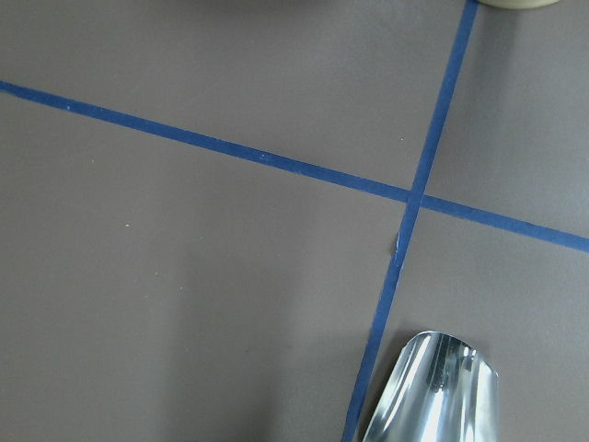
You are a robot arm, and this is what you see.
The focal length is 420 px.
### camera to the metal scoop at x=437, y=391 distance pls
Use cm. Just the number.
31.5

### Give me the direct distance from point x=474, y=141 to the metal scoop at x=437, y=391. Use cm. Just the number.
19.1

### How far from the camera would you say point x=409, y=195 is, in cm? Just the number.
32.8

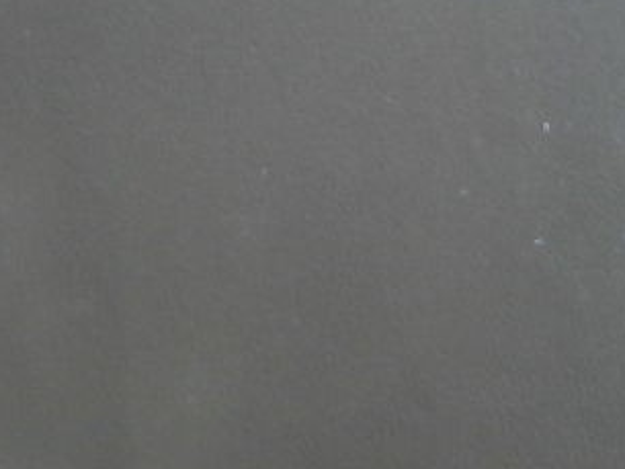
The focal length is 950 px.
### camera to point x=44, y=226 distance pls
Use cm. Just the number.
17.3

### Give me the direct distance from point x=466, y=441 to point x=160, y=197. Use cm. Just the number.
6.9

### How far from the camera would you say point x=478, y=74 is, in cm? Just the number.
17.0

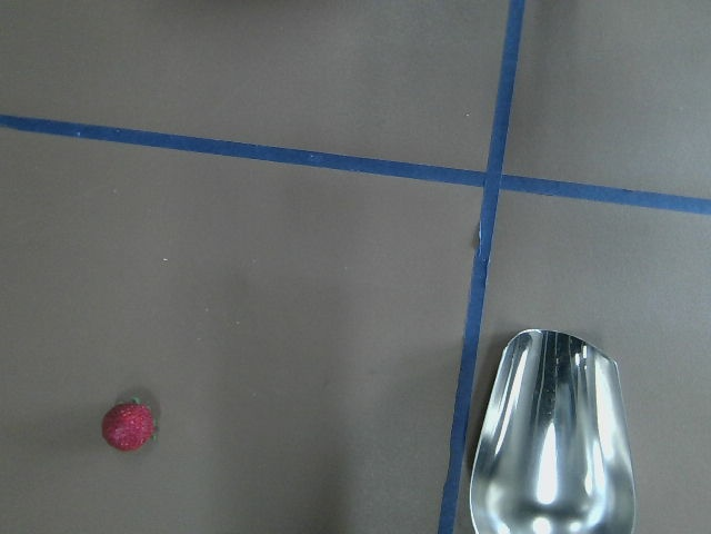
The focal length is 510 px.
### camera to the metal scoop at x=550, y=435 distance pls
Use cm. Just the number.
32.5

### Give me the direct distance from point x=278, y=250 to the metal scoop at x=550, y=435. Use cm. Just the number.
21.4

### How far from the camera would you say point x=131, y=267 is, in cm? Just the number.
35.4

